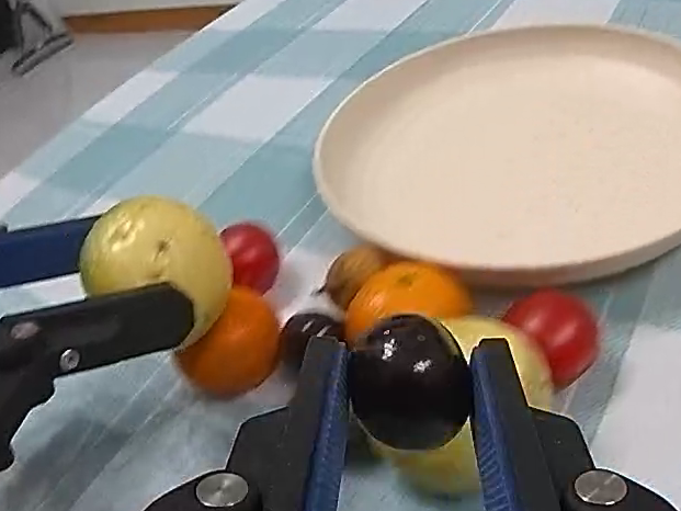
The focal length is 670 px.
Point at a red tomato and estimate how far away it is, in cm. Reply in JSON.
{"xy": [553, 318], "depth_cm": 19.7}
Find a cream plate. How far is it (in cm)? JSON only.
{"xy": [553, 155], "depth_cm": 30.4}
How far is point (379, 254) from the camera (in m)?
0.245
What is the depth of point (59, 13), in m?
2.269
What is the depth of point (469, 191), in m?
0.295
